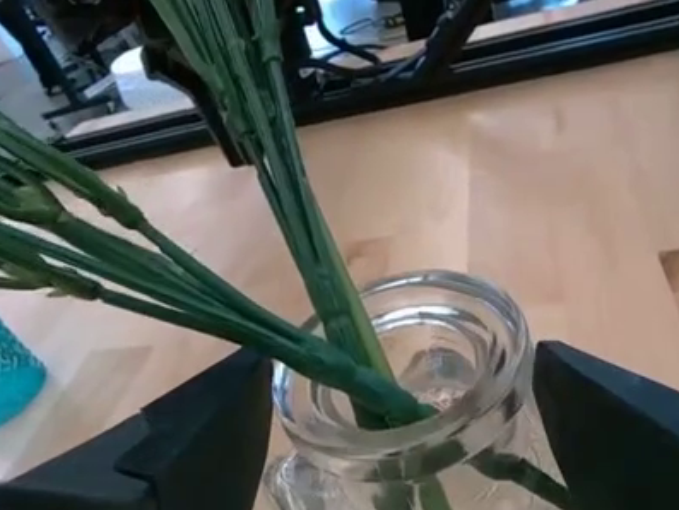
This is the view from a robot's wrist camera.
* **nearer of the point at (378,163) and the point at (561,305):** point at (561,305)
* **deeper object, the point at (561,160) vs the point at (525,276):** point at (561,160)
* **the point at (655,281) distance from the point at (378,163) (centimeters):** 23.9
* **depth of the point at (349,115) (centimeters):** 53.8
